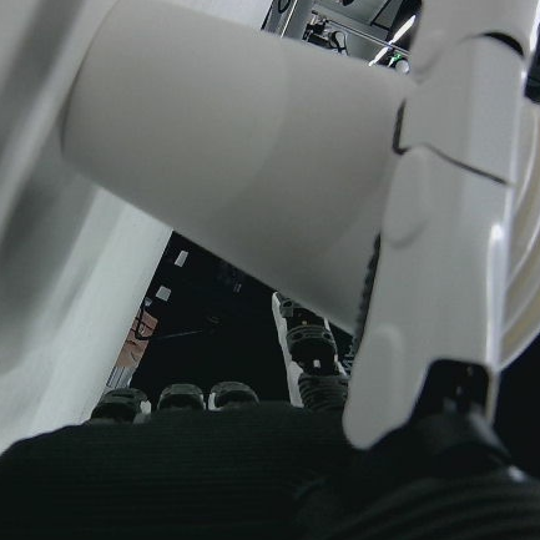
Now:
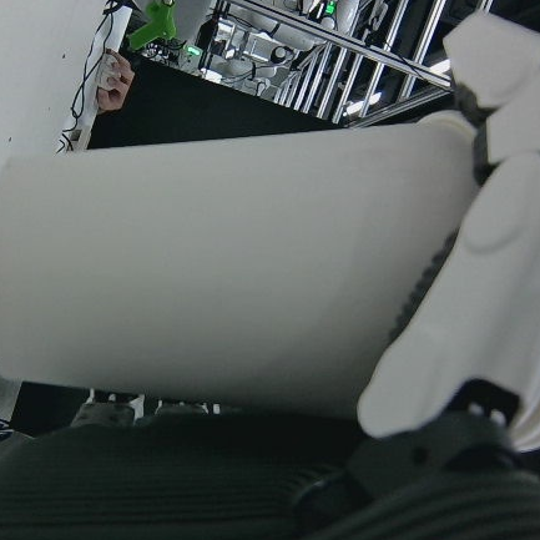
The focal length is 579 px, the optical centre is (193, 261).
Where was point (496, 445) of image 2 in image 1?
on the gripper
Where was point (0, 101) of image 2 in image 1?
hidden
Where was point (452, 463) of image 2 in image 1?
on the gripper
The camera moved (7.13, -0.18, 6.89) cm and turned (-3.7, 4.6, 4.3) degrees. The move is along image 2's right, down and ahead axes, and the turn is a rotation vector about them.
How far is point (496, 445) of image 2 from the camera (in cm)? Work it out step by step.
Match in image 1: it moves with the camera, so can't triangulate
Estimated depth ≈ 7.1 cm
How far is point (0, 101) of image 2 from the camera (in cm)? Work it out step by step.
Match in image 1: hidden, so can't triangulate
Estimated depth ≈ 36.6 cm
